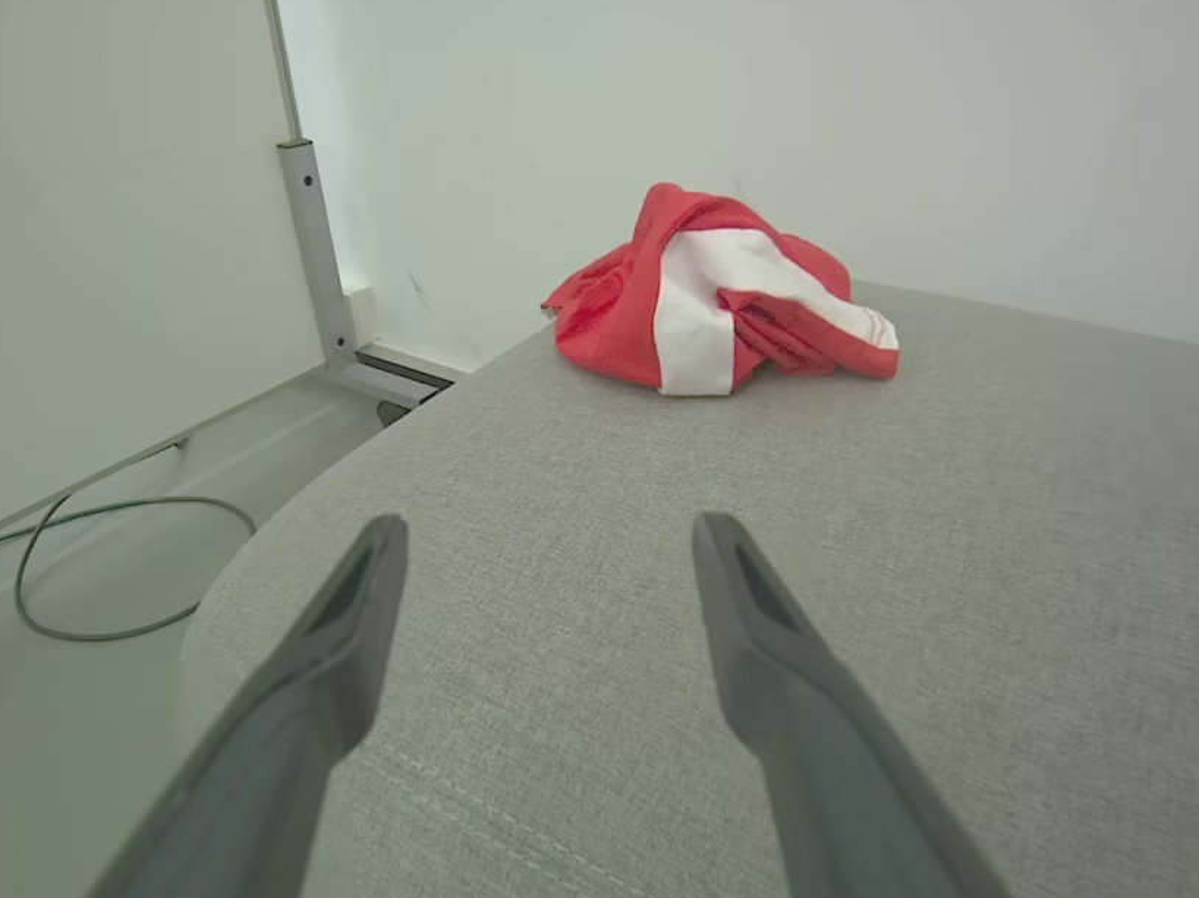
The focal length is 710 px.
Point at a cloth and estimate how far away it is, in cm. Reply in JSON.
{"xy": [720, 296], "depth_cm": 34.0}
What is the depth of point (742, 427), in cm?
34.3
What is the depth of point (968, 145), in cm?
58.8
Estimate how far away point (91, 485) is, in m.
0.857
